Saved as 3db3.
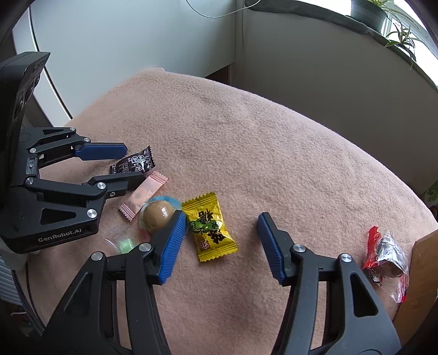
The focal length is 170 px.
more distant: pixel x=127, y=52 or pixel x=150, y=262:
Pixel x=127, y=52
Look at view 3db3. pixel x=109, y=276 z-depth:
5.6 cm
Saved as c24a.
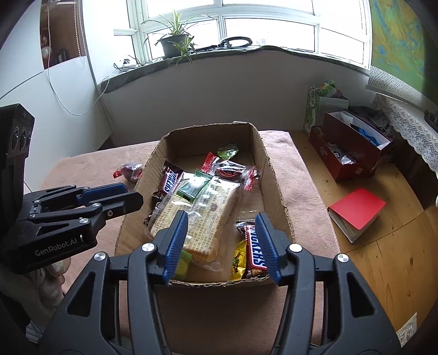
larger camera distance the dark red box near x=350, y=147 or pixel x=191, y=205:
The dark red box near x=350, y=147
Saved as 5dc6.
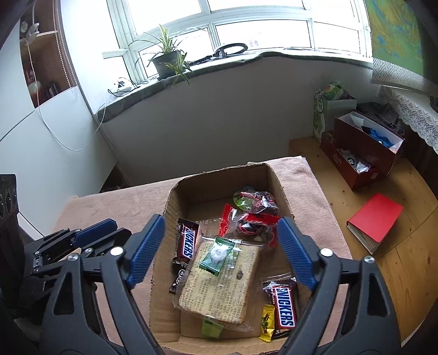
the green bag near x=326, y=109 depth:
59.3 cm
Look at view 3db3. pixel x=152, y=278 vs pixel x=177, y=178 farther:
Pixel x=177, y=178
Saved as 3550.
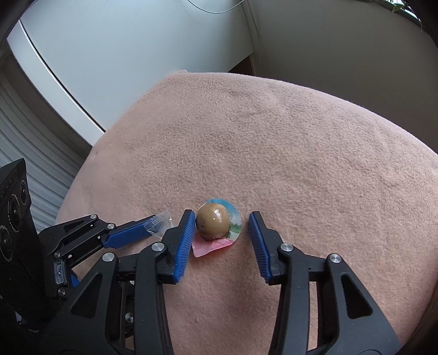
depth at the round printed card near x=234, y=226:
12.2 cm
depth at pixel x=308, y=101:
16.5 cm
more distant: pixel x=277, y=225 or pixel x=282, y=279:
Pixel x=277, y=225
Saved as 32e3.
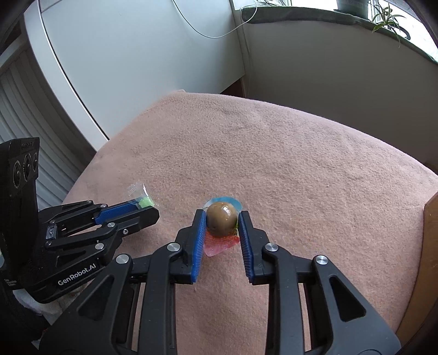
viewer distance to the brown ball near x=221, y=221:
12.0 cm
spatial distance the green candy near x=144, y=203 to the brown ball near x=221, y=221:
7.8 cm
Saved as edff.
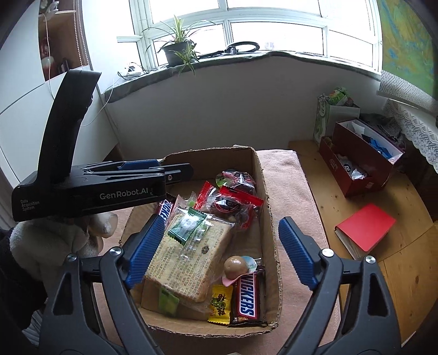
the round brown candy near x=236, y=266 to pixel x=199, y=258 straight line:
4.3 cm
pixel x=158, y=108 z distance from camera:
72.8 cm
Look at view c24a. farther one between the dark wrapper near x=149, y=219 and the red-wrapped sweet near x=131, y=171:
The red-wrapped sweet
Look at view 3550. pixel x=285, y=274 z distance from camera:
6.1 cm
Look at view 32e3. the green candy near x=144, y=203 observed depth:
14.8 cm
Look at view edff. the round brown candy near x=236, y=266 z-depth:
14.4 cm
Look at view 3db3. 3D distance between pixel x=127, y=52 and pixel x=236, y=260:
40.9 cm
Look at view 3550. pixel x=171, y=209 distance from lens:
14.7 cm
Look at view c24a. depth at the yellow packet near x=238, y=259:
15.5 cm
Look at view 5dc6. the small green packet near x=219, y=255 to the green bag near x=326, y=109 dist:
72.4 cm
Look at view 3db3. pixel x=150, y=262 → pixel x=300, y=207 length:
11.6 cm
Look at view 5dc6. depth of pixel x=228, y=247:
18.6 cm
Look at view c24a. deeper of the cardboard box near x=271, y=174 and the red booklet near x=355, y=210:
The red booklet
